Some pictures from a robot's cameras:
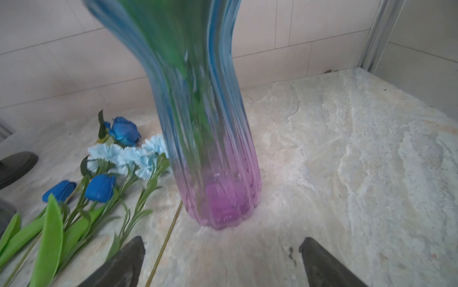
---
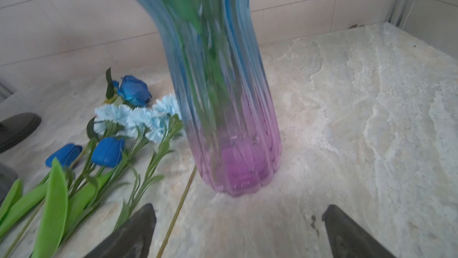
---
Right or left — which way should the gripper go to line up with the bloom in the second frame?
Left.

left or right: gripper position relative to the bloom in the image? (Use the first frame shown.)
Right.

